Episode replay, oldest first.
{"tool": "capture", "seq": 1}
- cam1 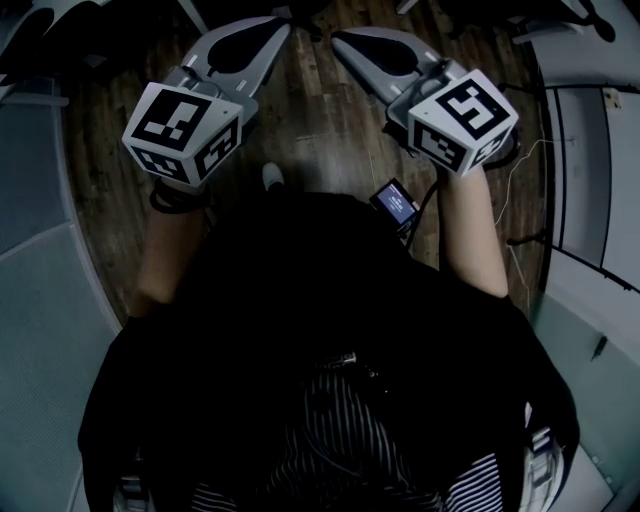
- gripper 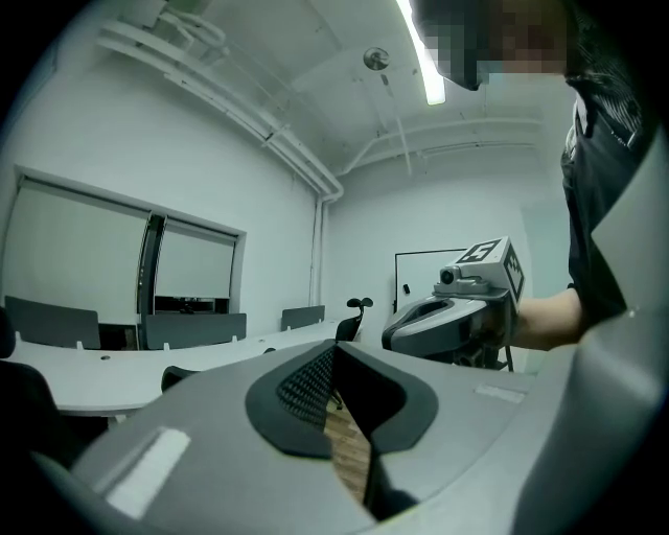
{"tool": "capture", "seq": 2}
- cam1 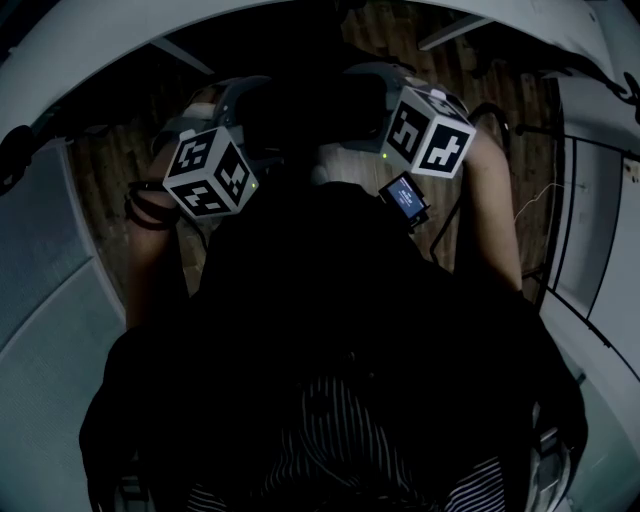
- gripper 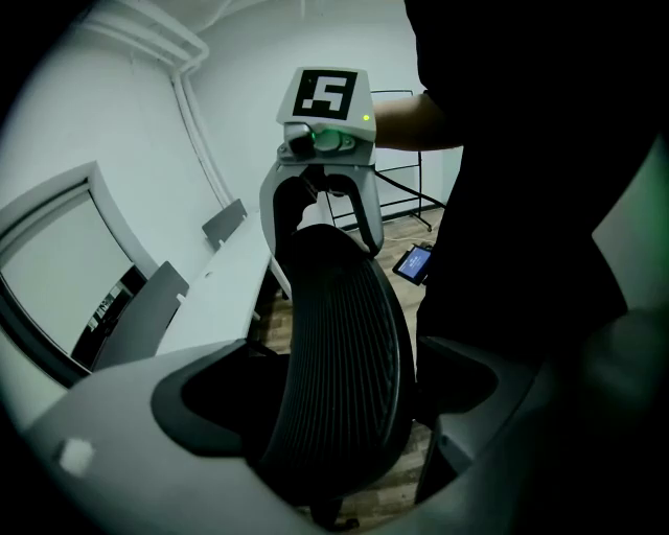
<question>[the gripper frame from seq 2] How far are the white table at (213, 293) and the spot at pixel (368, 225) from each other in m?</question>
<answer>0.96 meters</answer>
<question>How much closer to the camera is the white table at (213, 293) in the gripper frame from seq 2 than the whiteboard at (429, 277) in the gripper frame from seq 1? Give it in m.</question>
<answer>0.93 meters</answer>
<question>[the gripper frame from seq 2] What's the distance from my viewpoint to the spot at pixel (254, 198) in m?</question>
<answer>1.81 meters</answer>
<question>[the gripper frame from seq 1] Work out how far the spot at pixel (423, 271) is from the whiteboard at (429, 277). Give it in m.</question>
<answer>0.10 meters</answer>
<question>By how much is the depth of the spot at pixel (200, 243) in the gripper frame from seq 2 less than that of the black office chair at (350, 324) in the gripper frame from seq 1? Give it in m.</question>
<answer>0.42 meters</answer>
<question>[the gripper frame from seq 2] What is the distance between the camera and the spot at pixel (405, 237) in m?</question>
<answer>1.98 meters</answer>
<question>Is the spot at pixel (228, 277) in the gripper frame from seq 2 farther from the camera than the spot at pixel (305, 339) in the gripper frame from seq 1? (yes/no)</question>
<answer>No</answer>
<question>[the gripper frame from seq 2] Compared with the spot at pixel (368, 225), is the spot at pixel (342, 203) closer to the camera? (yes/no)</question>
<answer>No</answer>
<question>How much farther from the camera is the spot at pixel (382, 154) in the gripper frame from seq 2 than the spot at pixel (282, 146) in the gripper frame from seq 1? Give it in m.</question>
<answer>0.24 meters</answer>
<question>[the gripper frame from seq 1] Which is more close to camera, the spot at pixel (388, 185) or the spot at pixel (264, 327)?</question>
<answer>The spot at pixel (264, 327)</answer>
